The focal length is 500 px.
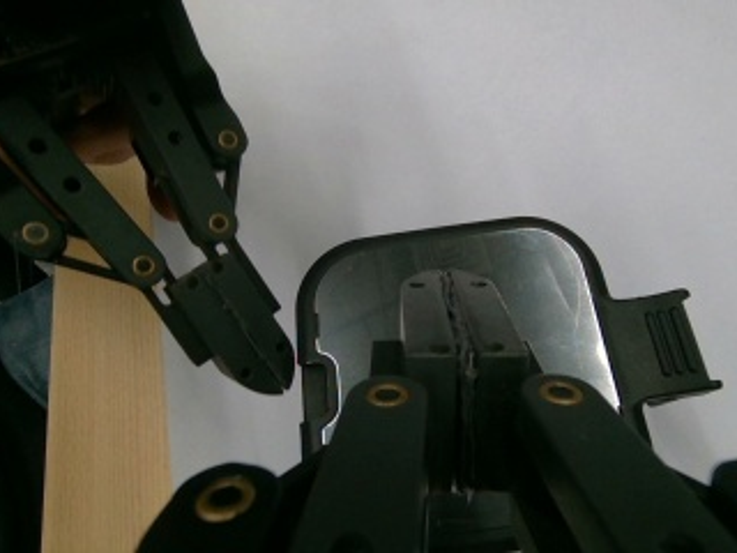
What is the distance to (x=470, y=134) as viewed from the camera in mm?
235

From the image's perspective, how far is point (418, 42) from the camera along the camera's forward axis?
0.259m

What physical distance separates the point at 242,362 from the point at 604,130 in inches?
7.64

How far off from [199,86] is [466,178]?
0.433 ft

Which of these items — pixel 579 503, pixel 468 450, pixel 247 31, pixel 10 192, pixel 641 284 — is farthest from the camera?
pixel 247 31

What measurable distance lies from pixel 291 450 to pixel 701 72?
0.840 feet

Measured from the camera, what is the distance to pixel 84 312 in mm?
234

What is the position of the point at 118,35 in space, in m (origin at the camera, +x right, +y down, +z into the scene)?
(-0.058, -0.056, 0.120)

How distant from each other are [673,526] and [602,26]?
27.1 cm

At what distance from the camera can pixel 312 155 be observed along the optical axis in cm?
24.1

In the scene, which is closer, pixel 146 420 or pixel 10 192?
pixel 10 192

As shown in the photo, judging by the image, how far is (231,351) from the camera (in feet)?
0.427

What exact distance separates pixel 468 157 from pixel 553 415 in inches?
7.23

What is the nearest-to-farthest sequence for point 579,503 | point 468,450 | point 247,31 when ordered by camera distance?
point 579,503 → point 468,450 → point 247,31

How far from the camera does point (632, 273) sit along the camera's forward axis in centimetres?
20.1

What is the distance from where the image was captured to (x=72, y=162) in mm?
117

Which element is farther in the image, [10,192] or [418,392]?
[10,192]

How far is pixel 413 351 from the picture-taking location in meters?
0.079

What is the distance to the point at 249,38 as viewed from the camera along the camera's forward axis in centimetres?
27.3

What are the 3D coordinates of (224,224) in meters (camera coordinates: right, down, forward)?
(-0.038, -0.014, 0.134)

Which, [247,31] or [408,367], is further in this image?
[247,31]

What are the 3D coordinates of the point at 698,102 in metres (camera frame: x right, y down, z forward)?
(0.157, -0.083, 0.226)
